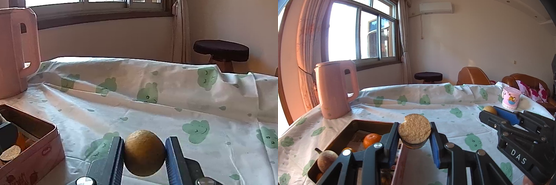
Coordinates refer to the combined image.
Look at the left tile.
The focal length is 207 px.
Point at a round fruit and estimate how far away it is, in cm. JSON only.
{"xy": [144, 153], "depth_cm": 10.6}
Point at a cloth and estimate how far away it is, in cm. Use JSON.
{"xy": [225, 127], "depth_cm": 32.6}
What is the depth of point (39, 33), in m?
1.176
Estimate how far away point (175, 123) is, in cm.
34.2
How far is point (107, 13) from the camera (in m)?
1.582
